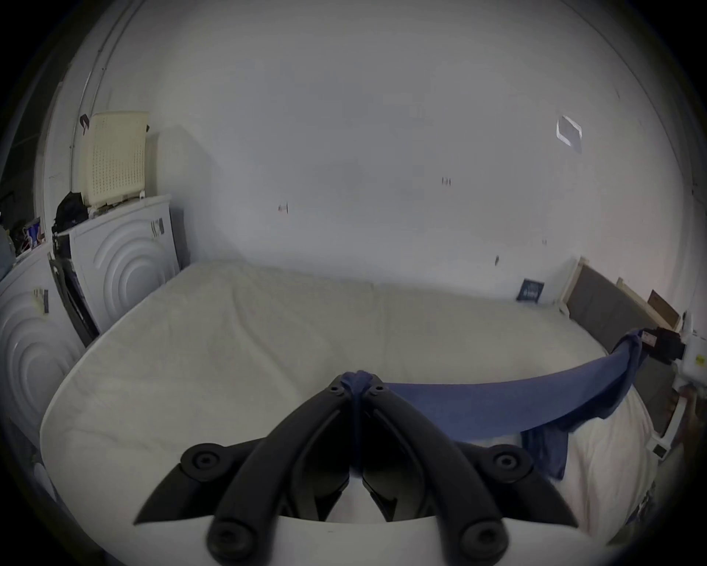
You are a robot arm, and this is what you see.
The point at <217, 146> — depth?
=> 27.5 inches.
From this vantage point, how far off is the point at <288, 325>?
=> 21.7 inches.
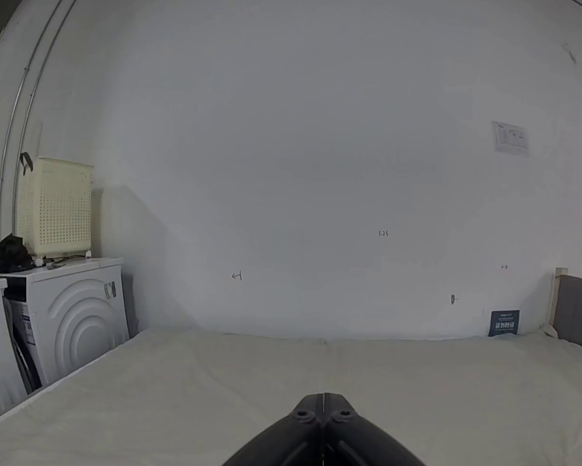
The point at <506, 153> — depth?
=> 40.1 inches.
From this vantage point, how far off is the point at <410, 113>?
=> 43.6 inches.
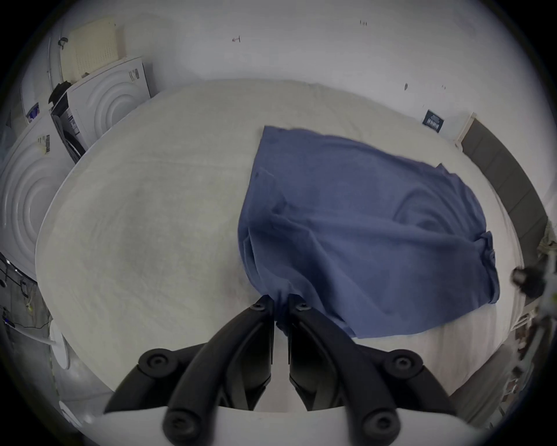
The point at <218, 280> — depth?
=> 5.9 inches.
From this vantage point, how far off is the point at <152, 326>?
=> 4.5 inches.
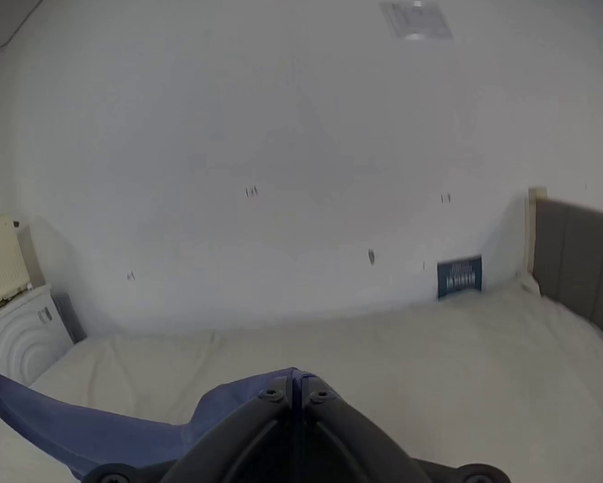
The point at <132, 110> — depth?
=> 31.4 inches.
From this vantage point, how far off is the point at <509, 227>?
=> 28.6 inches.
